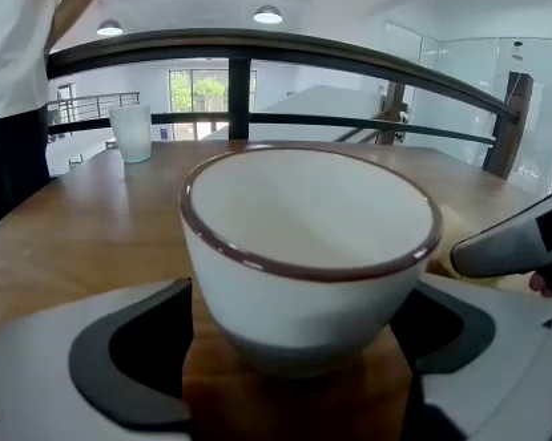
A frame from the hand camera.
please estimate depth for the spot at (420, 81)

48.9 centimeters.

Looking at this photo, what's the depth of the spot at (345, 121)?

56.0 centimeters.

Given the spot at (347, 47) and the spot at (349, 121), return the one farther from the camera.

The spot at (349, 121).

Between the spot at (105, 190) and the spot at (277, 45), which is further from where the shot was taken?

The spot at (277, 45).

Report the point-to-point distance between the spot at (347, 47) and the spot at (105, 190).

65.0 centimeters.

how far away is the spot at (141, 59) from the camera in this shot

36.5 centimeters.

